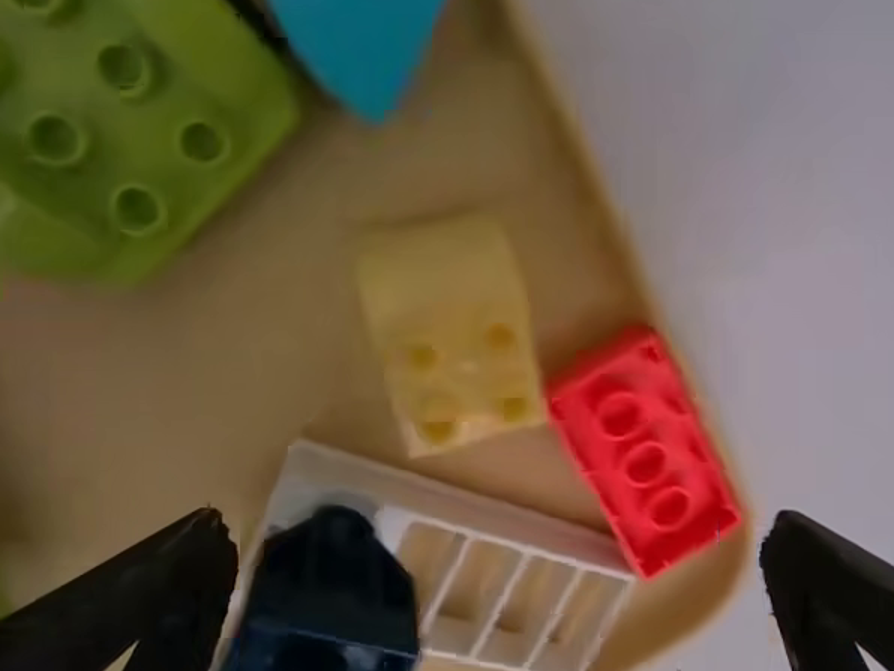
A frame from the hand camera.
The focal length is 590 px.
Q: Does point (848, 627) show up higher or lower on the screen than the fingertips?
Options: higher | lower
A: lower
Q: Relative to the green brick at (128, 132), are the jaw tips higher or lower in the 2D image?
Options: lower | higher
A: lower
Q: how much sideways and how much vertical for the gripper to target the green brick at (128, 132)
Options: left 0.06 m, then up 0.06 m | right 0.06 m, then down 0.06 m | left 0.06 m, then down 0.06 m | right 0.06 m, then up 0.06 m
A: left 0.06 m, then up 0.06 m
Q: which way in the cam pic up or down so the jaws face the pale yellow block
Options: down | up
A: up
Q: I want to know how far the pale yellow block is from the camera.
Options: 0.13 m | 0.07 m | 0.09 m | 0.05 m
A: 0.13 m
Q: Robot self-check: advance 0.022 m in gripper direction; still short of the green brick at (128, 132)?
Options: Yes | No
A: Yes
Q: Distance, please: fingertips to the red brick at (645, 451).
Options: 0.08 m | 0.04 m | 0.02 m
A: 0.08 m
